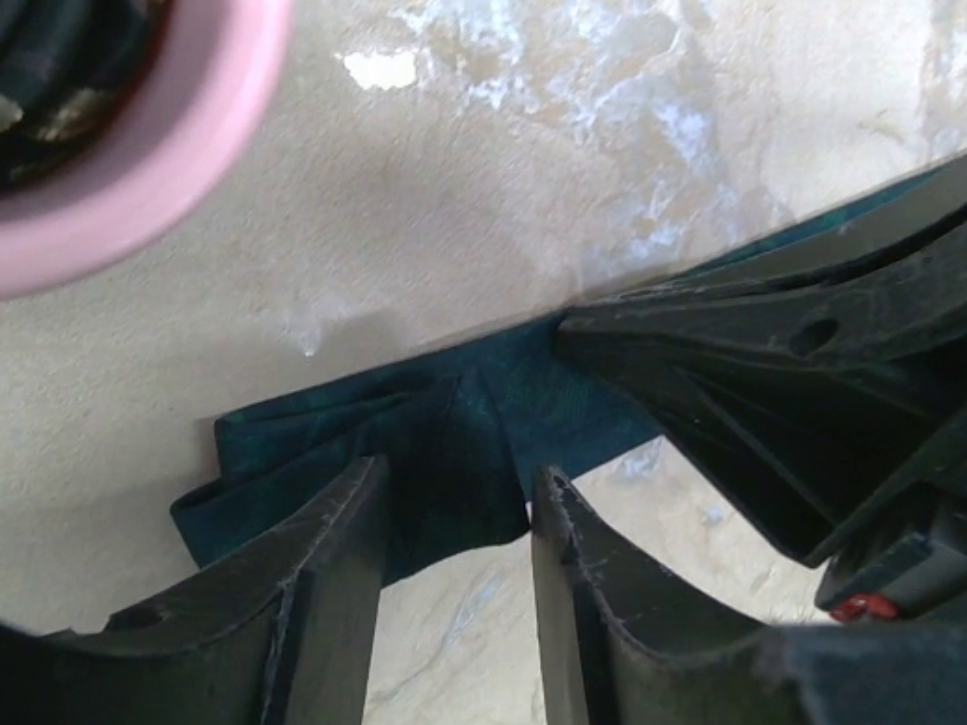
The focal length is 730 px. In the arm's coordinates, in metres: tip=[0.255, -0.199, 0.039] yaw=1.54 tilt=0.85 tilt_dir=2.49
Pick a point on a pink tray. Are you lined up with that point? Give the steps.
Pink tray: pixel (226, 90)
Where the gripper would land if lowered vertically: (396, 443)
Gap right in the image: about -0.056 m
Gap up in the image: about 0.062 m
Image right, in the arm's axes = (cos(yaw), sin(yaw)) = (cos(1.54), sin(1.54)) = (0.031, 1.000)
Image up, in the arm's axes = (-sin(yaw), cos(yaw)) = (-1.000, 0.031)
Move = gap right * image right + gap up * image up = -0.056 * (0.031, 1.000) + 0.062 * (-1.000, 0.031) = (-0.064, -0.054) m
Goal = tip + move = (0.255, -0.199) + (-0.064, -0.054) = (0.191, -0.253) m
Distance to move = sqrt((-0.064)^2 + (-0.054)^2) = 0.084 m
Lined up (within 0.02 m)? 0.084 >= 0.02, so no
